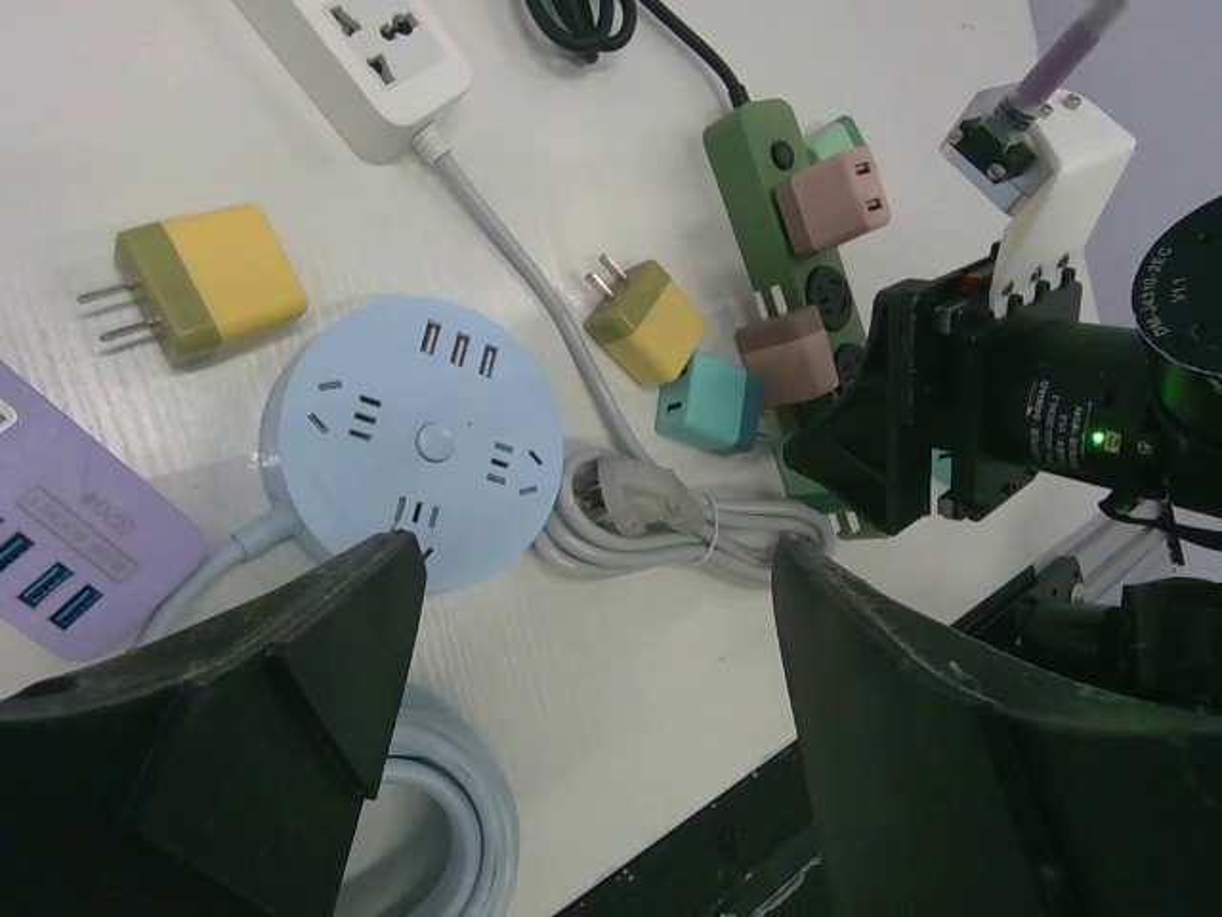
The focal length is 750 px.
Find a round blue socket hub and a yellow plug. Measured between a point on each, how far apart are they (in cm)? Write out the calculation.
Round blue socket hub: pixel (413, 419), depth ≈ 26.6 cm
Yellow plug: pixel (210, 277), depth ≈ 23.4 cm
Offset in the image plane ≈ 7.0 cm
Depth offset = 26.6 − 23.4 = 3.2 cm
Distance = √(offset in the image plane² + depth offset²) = √(7.0² + 3.2²) = 7.7 cm
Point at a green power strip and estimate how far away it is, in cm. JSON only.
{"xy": [757, 148], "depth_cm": 38.7}
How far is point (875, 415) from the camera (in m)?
0.302
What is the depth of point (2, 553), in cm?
19.6
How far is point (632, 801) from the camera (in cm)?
34.0
